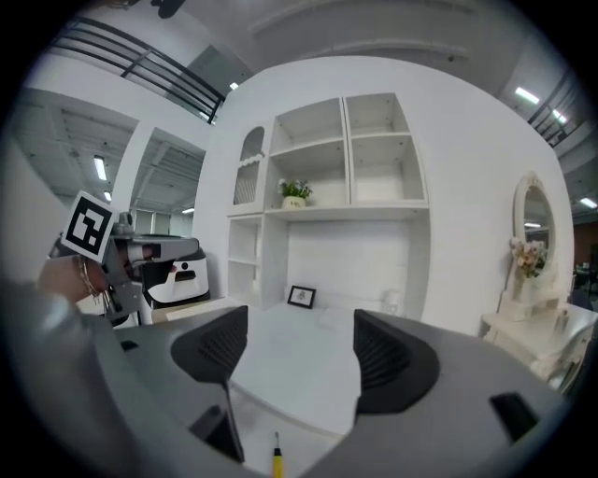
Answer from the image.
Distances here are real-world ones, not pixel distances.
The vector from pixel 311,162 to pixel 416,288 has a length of 79 cm.
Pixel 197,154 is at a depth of 161 cm.
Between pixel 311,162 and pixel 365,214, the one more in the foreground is pixel 365,214.
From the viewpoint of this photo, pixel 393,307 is 51 cm away.
